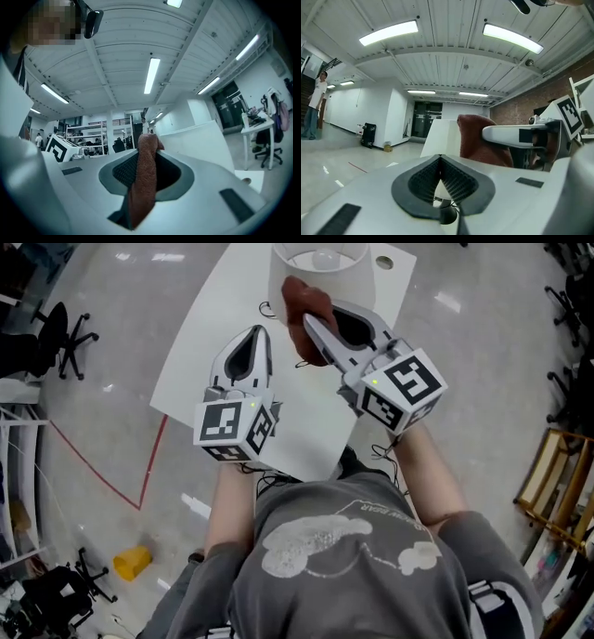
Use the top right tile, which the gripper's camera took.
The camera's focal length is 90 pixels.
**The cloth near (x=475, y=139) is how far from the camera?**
14.2 cm

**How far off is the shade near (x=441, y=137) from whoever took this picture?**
19.4 cm

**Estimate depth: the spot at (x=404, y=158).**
222.1 cm

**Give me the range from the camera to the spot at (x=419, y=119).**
445.2 cm

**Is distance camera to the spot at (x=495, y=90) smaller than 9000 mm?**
yep

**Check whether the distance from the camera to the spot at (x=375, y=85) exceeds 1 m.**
yep

